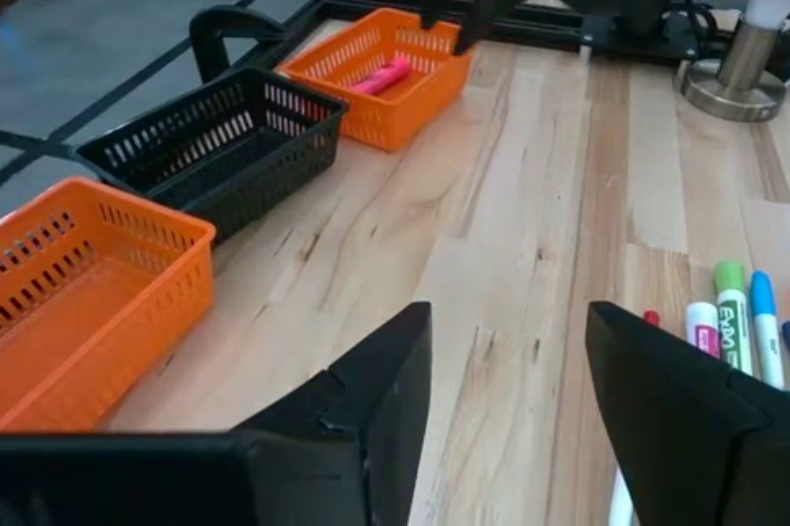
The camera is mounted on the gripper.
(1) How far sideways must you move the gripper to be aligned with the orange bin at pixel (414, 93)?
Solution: 5.3cm left
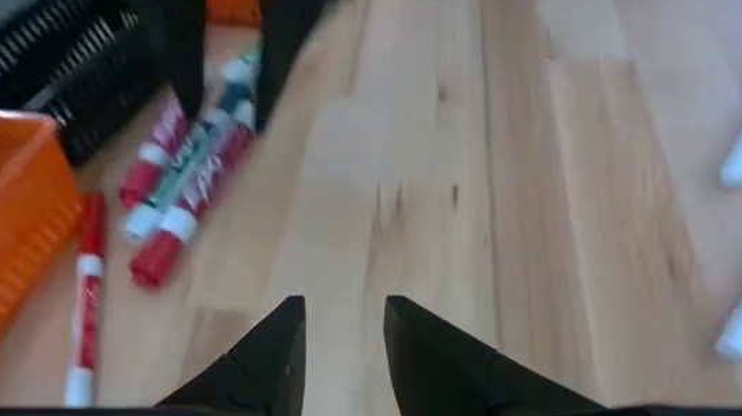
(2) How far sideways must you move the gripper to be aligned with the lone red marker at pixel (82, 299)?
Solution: 11.6cm left
